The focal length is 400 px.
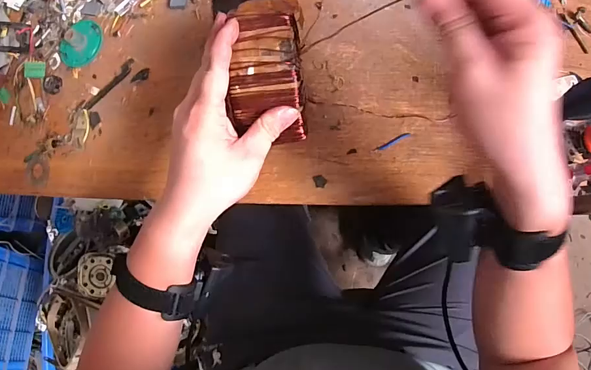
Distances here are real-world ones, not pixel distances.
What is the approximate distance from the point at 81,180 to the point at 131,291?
21.7cm

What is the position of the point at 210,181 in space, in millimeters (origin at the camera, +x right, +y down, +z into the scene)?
(-63, -3, 294)

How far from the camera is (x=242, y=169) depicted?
0.994ft

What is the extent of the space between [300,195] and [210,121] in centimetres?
16.5

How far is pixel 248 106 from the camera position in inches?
12.73

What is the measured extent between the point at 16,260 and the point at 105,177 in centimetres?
83.9

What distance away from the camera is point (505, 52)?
6.82 inches

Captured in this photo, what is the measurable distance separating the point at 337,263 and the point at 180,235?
2.817 ft

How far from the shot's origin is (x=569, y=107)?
0.948ft

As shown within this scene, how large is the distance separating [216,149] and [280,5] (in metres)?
0.143

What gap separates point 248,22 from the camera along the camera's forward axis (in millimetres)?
311

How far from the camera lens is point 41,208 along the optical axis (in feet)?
3.563

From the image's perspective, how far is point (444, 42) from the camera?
20.0 cm

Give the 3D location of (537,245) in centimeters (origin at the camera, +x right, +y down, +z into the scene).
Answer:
(15.8, 4.0, 22.5)

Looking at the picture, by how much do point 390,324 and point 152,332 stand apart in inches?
13.17

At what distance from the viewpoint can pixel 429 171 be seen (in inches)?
16.53

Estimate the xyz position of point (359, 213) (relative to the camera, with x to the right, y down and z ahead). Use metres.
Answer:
(0.168, 0.073, 1.039)

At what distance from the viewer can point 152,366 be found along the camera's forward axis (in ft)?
1.023
